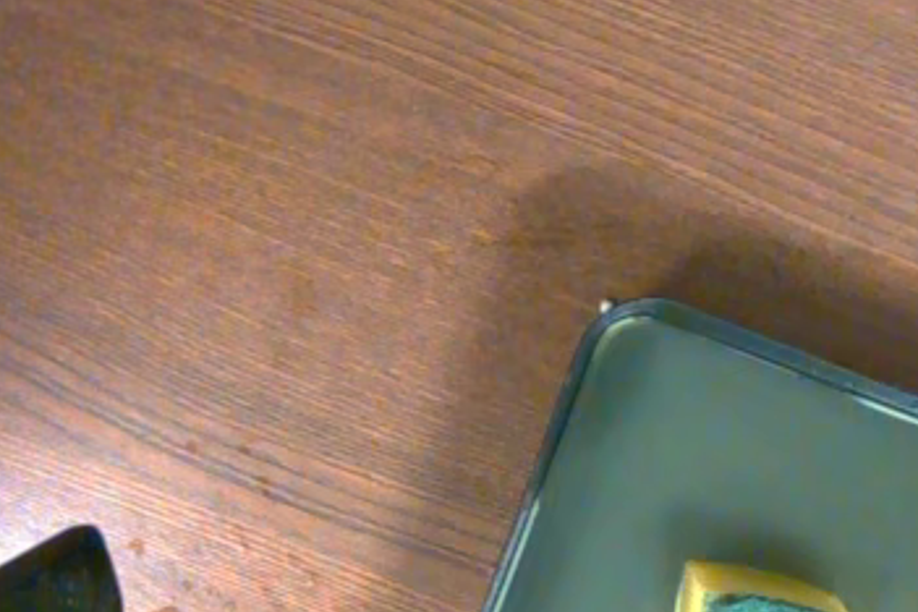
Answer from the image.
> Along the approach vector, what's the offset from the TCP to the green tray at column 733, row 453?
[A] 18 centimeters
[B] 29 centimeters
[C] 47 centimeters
A
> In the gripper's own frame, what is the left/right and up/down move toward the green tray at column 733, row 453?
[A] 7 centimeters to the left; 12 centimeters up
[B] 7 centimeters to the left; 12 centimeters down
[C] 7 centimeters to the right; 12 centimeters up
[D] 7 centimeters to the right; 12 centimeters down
D
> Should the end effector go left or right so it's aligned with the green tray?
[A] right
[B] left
A
